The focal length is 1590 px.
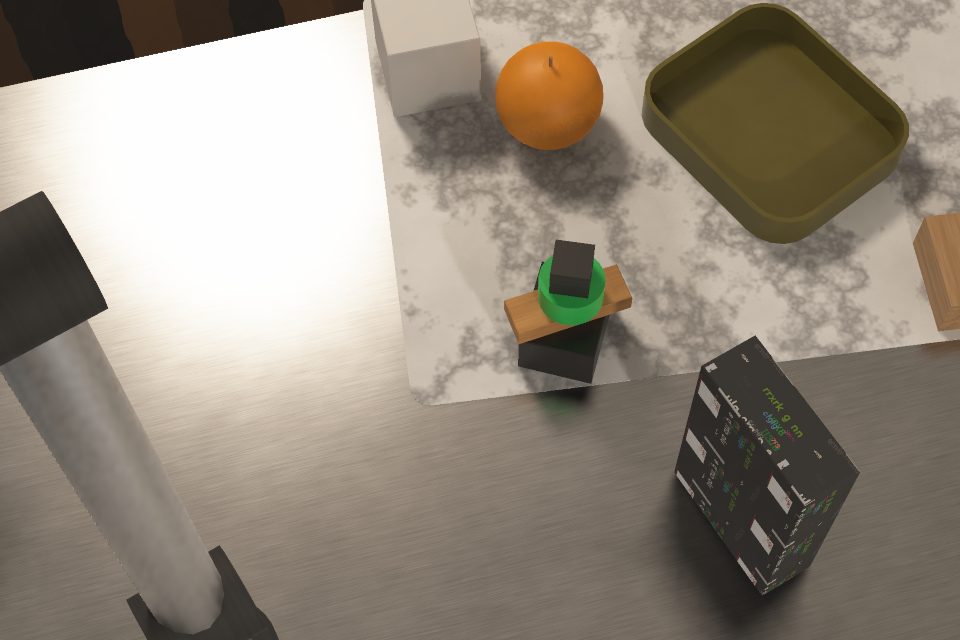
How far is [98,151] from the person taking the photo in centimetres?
119.9

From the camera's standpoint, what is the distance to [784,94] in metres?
1.212

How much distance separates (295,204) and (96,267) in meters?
0.151

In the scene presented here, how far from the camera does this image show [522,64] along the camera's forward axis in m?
1.146

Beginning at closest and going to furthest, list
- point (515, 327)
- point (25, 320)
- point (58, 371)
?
point (25, 320), point (58, 371), point (515, 327)

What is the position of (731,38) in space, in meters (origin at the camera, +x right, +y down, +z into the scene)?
(0.195, -0.219, 1.235)

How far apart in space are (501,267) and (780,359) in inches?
8.21

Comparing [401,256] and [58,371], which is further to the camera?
[401,256]

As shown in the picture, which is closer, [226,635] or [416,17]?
[226,635]

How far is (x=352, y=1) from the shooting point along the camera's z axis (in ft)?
5.567

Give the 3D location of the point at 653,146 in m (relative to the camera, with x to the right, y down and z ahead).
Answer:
(0.130, -0.130, 1.195)

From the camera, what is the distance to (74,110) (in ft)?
3.993

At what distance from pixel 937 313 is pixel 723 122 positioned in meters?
0.216

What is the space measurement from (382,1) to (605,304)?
0.943 feet

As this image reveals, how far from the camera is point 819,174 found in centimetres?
117.8

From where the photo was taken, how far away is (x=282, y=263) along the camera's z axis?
1.153m

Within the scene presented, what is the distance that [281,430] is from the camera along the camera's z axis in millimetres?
1092
